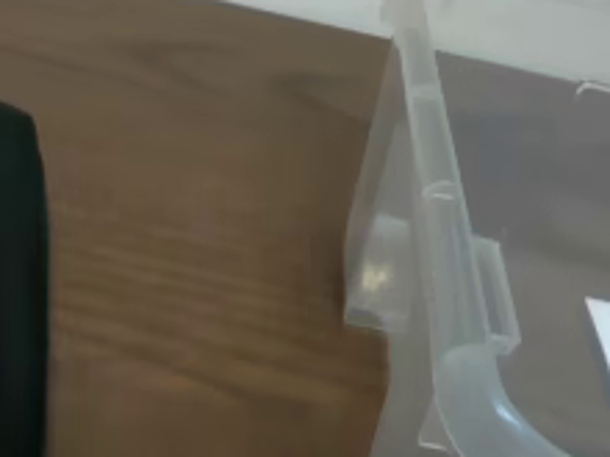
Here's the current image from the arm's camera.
Which of point (342, 65) and point (286, 211) is at the front, depth-wise? point (286, 211)
From the camera, how far is point (245, 414), in centimetres? 32.6 centimetres
What is the distance between the camera and point (497, 430), in centimetres? 16.1 centimetres
camera to point (245, 128) distance pls
Report lengths in centimetres. 48.0 centimetres
Tell me how far into the scene point (92, 162) sits, measured from the camera. Report lengths in centimetres. 42.0 centimetres
Let me check the distance from point (245, 414) to point (286, 211). Report lengths in centimetres. 12.8 centimetres
